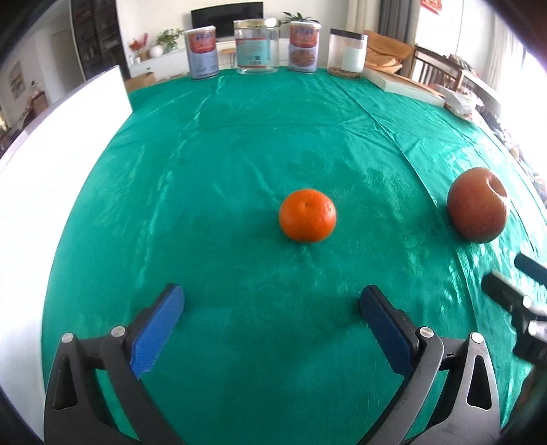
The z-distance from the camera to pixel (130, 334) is 0.061 m.
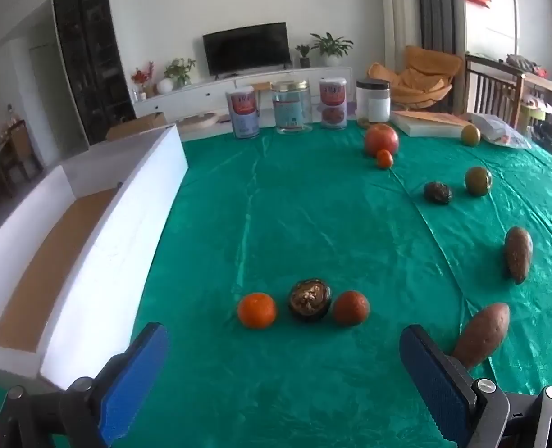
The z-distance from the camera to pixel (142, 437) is 0.161 m.
